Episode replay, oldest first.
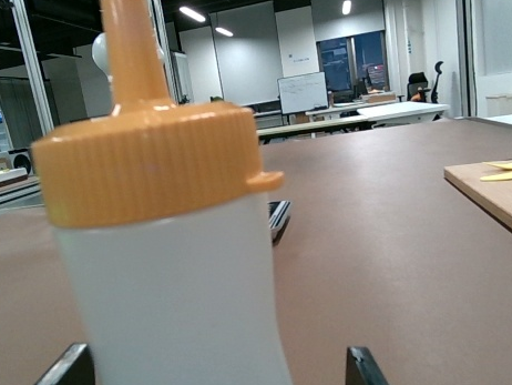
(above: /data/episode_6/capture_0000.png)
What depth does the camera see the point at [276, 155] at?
About 136.1 cm.
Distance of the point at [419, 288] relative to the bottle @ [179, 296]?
About 29.1 cm, straight-line.
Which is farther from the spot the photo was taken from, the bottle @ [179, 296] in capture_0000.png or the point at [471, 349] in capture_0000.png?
Farther: the point at [471, 349] in capture_0000.png
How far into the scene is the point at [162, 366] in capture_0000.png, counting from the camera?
Roughly 10.1 cm from the viewpoint.
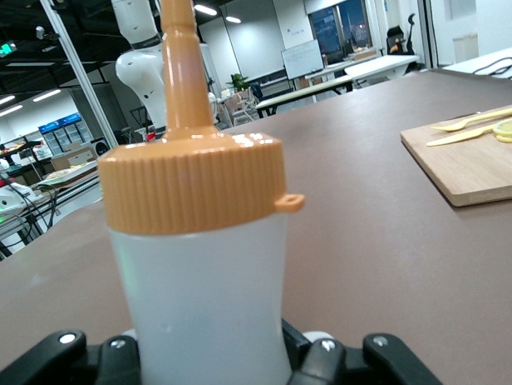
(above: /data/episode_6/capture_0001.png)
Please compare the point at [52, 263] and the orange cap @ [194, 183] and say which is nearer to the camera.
the orange cap @ [194, 183]
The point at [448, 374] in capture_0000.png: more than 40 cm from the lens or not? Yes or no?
no
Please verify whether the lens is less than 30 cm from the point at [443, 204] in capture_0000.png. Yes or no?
no
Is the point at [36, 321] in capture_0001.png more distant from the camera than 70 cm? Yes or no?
no
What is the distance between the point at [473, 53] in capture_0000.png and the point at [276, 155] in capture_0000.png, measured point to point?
approx 95.3 cm
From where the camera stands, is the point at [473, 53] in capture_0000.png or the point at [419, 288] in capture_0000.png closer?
The point at [419, 288] in capture_0000.png is nearer.
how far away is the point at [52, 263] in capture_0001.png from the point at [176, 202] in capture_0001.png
66.0 cm
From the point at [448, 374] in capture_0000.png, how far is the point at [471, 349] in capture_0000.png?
The distance is about 3.0 cm.
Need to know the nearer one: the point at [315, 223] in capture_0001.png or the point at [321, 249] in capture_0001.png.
The point at [321, 249] in capture_0001.png, I think.
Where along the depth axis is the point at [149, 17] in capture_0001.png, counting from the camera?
101.7 cm or so.
